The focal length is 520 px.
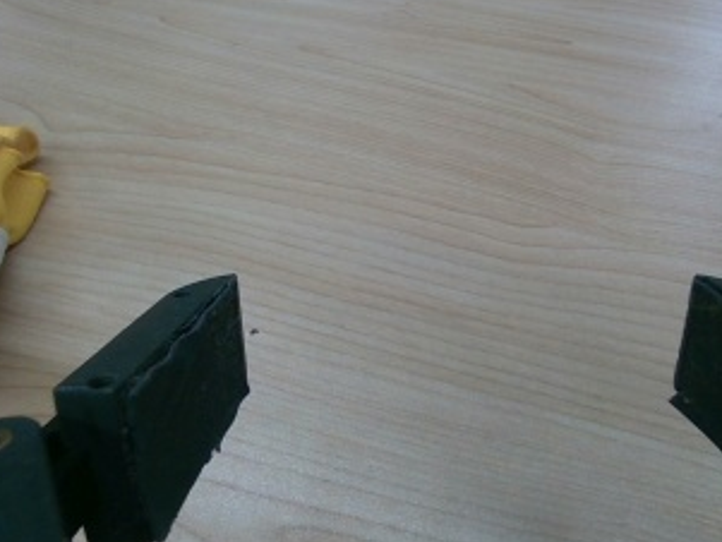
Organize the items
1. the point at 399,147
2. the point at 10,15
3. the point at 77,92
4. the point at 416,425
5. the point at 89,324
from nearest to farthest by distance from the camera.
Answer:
the point at 416,425 → the point at 89,324 → the point at 399,147 → the point at 77,92 → the point at 10,15

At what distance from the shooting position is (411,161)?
0.22 meters

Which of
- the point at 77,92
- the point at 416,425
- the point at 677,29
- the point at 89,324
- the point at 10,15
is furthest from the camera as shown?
the point at 10,15

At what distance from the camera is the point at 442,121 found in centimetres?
24.1

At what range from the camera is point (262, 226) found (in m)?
0.20

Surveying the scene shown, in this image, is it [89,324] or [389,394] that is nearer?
[389,394]

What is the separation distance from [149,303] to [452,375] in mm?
102

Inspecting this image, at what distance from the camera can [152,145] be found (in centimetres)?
23.7

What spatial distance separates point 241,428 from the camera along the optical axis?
0.15 meters

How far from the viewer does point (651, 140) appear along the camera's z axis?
0.743 feet

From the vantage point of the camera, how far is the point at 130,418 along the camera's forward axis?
6.4 cm

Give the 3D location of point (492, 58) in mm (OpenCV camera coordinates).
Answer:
(72, -115, 275)

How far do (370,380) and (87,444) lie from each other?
10.1 centimetres

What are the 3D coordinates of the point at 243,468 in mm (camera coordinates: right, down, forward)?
(-31, 53, 145)

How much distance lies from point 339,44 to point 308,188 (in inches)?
4.64

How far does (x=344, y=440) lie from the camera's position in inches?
5.83

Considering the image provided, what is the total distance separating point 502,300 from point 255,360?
8.3cm

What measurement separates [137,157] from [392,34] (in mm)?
154

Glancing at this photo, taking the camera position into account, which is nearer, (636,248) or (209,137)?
(636,248)

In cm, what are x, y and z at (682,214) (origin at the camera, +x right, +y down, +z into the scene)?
(12.9, -2.3, 19.7)

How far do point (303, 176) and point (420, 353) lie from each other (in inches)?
3.77

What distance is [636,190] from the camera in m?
0.21

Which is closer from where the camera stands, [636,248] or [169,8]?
[636,248]
